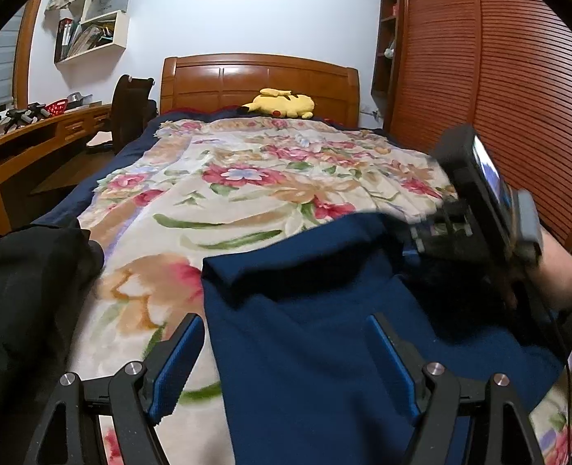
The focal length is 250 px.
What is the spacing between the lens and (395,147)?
42.49 inches

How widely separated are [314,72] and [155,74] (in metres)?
1.092

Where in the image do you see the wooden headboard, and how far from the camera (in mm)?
(258, 80), 1444 mm

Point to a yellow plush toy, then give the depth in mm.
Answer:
[282, 103], 1389 mm

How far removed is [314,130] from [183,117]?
0.755 meters

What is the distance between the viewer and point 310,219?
0.420 m

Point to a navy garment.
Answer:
[311,347]

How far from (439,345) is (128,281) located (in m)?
0.330

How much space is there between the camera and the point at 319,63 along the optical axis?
1488 millimetres

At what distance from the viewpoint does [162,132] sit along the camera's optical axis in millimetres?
1081

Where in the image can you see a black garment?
(16, 286)

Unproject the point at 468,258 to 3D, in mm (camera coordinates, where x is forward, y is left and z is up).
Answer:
(161, -144, -17)

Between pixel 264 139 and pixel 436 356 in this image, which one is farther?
pixel 264 139

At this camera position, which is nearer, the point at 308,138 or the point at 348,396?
the point at 348,396

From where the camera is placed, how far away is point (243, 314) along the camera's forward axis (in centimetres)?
20.8

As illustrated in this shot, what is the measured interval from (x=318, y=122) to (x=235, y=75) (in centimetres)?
64.0

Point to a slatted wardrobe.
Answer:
[515, 100]

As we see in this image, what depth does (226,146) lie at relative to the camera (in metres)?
0.868

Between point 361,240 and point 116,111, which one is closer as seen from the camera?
point 361,240

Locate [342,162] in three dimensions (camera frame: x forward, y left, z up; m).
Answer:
(0.783, -0.182, 0.230)

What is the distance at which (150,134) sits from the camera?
104.5 cm

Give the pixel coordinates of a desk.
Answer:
(24, 141)

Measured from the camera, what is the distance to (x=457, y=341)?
0.602ft
